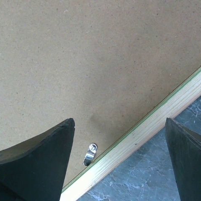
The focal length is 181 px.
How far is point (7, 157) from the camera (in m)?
0.071
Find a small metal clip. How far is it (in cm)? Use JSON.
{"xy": [90, 153], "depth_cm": 17.8}
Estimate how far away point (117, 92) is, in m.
0.168
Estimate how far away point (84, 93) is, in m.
0.173
